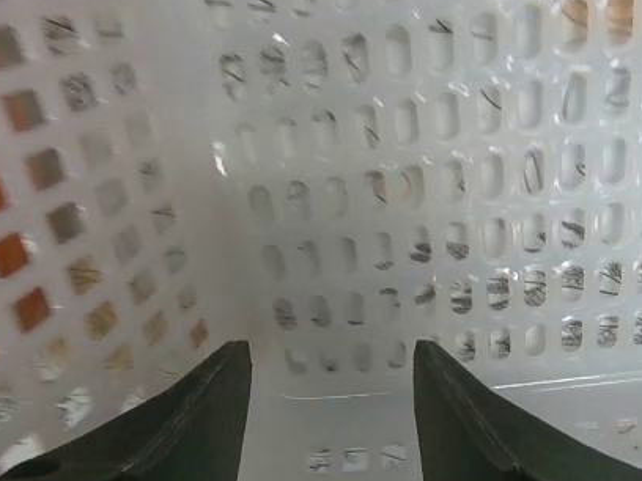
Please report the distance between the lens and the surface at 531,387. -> 166 millimeters.
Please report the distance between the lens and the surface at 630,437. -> 170 millimeters.
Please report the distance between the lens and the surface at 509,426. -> 90 millimeters.
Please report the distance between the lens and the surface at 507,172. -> 146 millimeters.
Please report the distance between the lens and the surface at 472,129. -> 144 millimeters.
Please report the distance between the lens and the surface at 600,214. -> 149 millimeters.
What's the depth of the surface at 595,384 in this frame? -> 166 millimeters.
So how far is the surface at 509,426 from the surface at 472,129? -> 76 millimeters.
